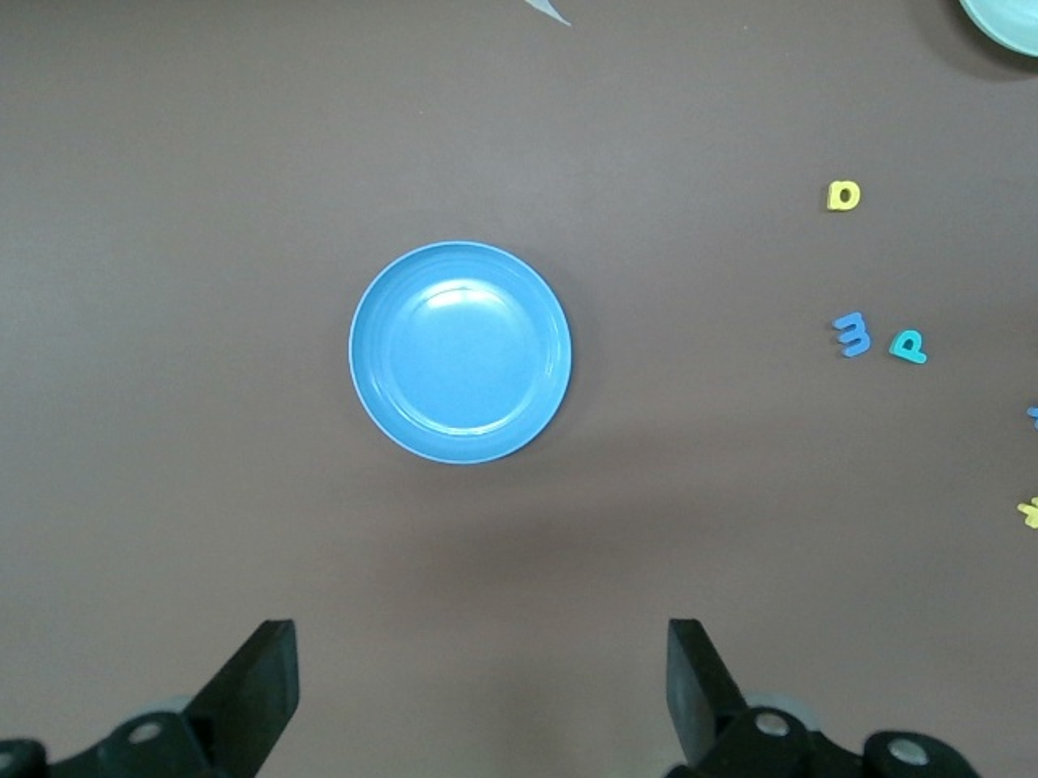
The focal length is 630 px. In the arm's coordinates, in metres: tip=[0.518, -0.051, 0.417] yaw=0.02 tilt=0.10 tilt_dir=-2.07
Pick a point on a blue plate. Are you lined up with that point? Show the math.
Blue plate: pixel (459, 333)
Spot straight below the gripper: (536, 383)
Error right in the image ≈ -0.069 m
Error up in the image ≈ 0.045 m
Image right, in the arm's axes = (cos(yaw), sin(yaw)) = (cos(0.02), sin(0.02)) = (1.000, 0.020)
Image up, in the arm's axes = (-sin(yaw), cos(yaw)) = (-0.020, 1.000)
Move = error right × image right + error up × image up = -0.069 × (1.000, 0.020) + 0.045 × (-0.020, 1.000) = (-0.070, 0.044) m
New position = tip + move = (0.518, -0.051) + (-0.070, 0.044) = (0.448, -0.007) m
Distance to move = √((-0.070)² + 0.044²) = 0.083 m
Lined up (within 0.02 m)? 0.083 ≥ 0.02, so no
